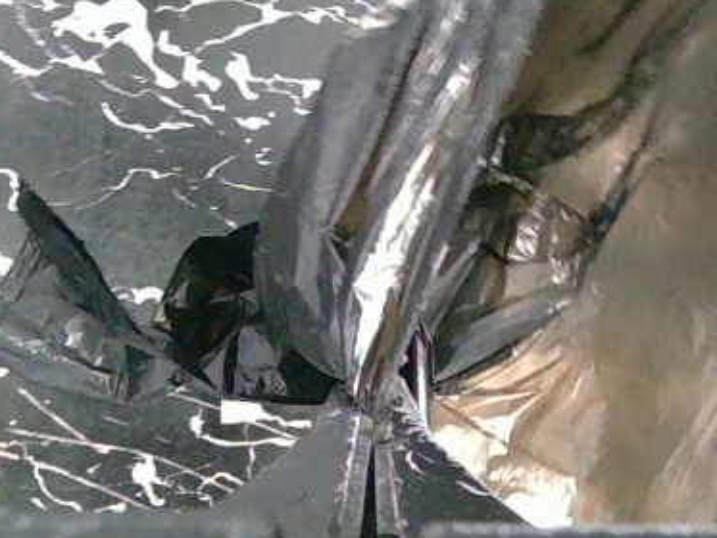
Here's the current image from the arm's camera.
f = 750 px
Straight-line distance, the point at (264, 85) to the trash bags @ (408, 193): 261 mm.
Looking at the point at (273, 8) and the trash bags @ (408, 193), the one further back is the point at (273, 8).
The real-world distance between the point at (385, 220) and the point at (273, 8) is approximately 283 mm.
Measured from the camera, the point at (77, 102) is 345 mm away.
